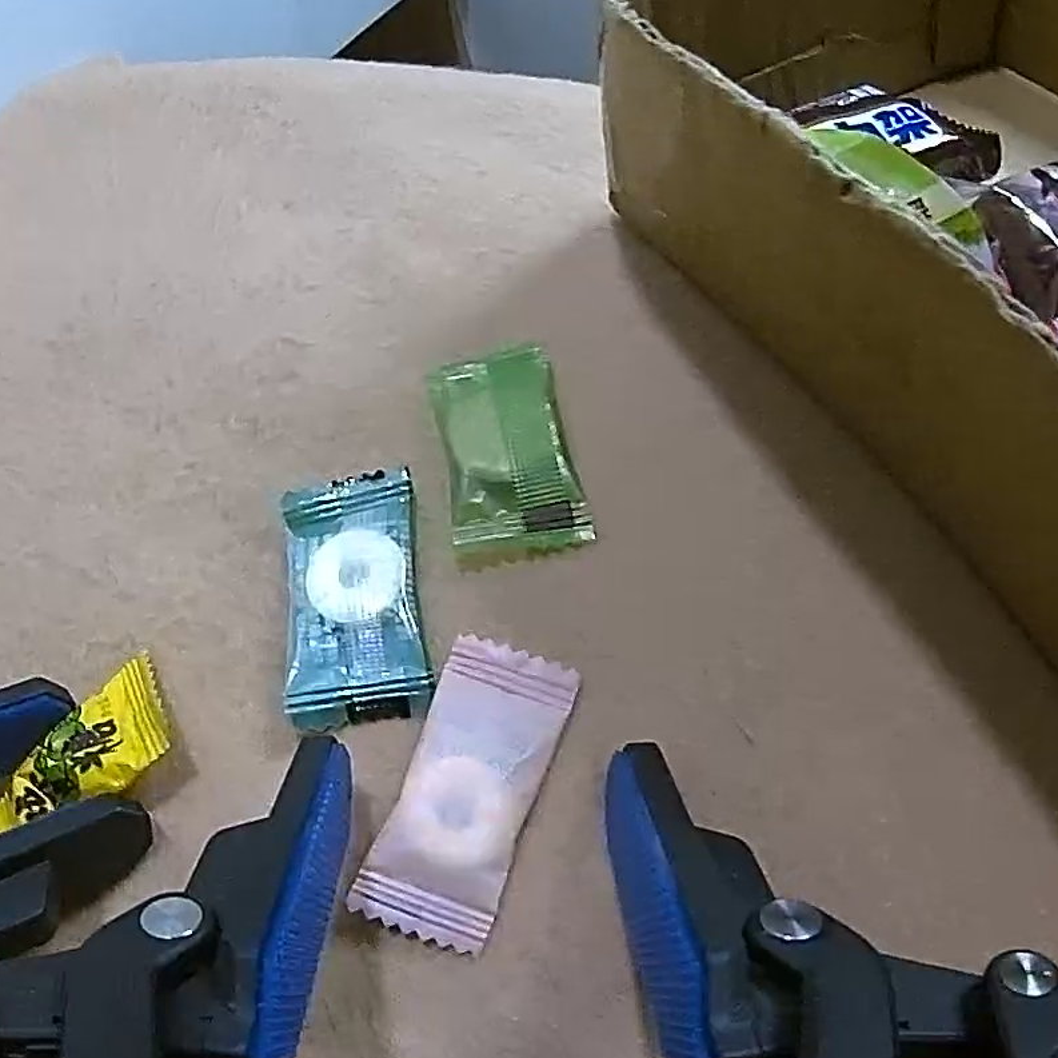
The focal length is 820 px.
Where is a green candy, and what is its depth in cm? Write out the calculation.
Location: (507, 464)
Opposite edges: (449, 473), (565, 440)
Apparent span = √((565 - 449)² + (473 - 440)²) = 121 px
Physical span ≈ 2.2 cm
Depth = focal length · physical span / apparent span = 820 · 2.2 / 121 = 14.9 cm
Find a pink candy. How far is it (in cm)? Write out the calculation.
Location: (464, 801)
Opposite edges: (407, 771), (527, 817)
Apparent span = √((527 - 407)² + (817 - 771)²) = 129 px
Physical span ≈ 2.0 cm
Depth = focal length · physical span / apparent span = 820 · 2.0 / 129 = 12.7 cm
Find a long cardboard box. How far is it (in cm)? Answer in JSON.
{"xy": [930, 432], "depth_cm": 11.2}
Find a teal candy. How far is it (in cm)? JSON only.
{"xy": [355, 598], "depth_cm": 14.0}
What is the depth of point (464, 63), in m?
0.656
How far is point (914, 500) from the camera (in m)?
0.132
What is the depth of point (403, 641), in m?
0.135
